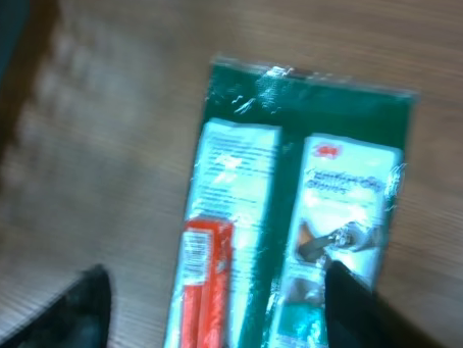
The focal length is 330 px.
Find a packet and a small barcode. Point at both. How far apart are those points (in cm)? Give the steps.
Packet: pixel (299, 163), depth ≈ 22.1 cm
Small barcode: pixel (197, 240), depth ≈ 21.4 cm
Difference across the image ≈ 8.3 cm
Depth difference = 22.1 − 21.4 = 0.7 cm
Total distance = √(difference across the image² + depth difference²) = √(8.3² + 0.7²) = 8.3 cm
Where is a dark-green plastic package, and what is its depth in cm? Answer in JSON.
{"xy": [314, 109], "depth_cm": 23.0}
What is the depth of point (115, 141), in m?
0.248
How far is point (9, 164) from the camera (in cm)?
25.4
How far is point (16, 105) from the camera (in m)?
0.258
